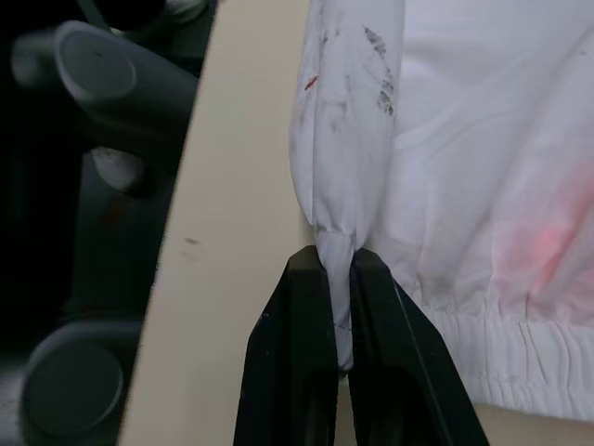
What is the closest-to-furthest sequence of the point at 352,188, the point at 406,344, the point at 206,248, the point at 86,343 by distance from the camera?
the point at 406,344 < the point at 352,188 < the point at 206,248 < the point at 86,343

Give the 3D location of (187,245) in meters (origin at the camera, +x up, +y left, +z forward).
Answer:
(-0.008, 0.038, 0.132)

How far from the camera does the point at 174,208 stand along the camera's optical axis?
0.450ft

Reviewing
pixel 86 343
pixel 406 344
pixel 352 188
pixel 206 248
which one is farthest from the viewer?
pixel 86 343

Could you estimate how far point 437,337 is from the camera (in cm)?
6.6

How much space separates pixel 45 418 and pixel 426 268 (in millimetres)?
249

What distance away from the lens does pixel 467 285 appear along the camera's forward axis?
100 millimetres

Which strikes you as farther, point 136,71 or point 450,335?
point 136,71

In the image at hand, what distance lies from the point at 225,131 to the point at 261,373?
10.6cm

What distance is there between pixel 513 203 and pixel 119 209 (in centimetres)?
86.2

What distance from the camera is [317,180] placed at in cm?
8.6

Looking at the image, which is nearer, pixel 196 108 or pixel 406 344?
pixel 406 344

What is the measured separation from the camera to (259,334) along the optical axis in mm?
67

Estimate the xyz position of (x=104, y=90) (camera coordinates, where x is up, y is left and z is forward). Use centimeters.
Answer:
(10.4, 15.0, 28.7)

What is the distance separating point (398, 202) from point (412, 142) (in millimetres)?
21

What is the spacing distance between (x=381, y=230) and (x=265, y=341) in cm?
4.9

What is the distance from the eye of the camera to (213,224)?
134 mm

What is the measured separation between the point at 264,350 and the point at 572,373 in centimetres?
8.5

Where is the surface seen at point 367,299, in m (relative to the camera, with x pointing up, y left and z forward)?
(-0.015, -0.014, 0.070)

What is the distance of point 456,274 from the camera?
100mm

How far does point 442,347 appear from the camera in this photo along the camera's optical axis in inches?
2.54

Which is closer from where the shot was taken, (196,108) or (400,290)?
(400,290)

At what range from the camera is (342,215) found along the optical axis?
8.3 cm
